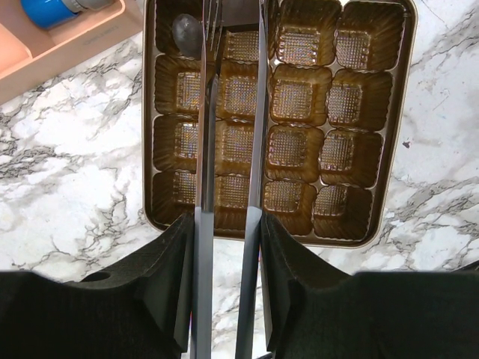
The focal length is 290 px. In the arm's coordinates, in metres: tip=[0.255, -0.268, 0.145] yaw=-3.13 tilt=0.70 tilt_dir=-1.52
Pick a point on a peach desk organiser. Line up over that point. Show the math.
Peach desk organiser: at (35, 54)
Going straight down, the gripper lands at: (238, 180)
Gap right in the picture: about -0.156 m
Gap up in the picture: about 0.104 m
Picture right, in the arm's axes = (cos(yaw), sin(yaw)) = (cos(-3.13), sin(-3.13)) = (-1.000, -0.012)
Picture up, in the arm's axes = (-sin(yaw), cos(yaw)) = (0.012, -1.000)
Move = gap right * picture right + gap up * picture up = -0.156 * (-1.000, -0.012) + 0.104 * (0.012, -1.000) = (0.157, -0.102) m
New position = tip + move = (0.255, -0.268) + (0.157, -0.102) = (0.412, -0.370) m
Length of the move = sqrt(0.157^2 + (-0.102)^2) = 0.187 m
Lined up before moving (within 0.02 m)? 0.187 >= 0.02, so no
